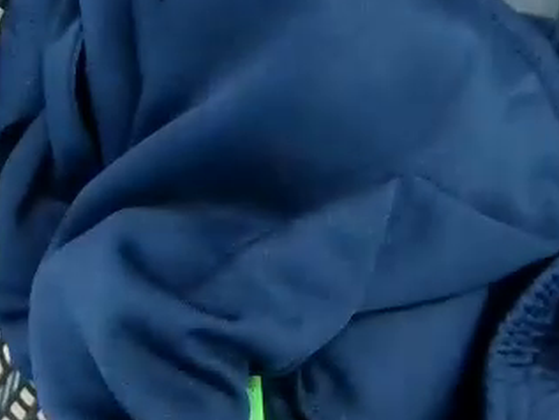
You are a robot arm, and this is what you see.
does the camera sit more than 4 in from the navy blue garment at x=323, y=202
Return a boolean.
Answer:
true
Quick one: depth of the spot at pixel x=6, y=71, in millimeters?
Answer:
Close to 165 mm.
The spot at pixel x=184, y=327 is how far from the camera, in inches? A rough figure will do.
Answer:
Close to 5 in.
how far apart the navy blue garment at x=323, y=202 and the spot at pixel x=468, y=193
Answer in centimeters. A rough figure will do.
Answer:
Around 4 cm, point to point.
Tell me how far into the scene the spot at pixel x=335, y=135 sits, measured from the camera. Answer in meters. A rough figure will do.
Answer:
I'd estimate 0.14 m.
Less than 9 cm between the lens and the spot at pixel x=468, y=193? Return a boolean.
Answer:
false
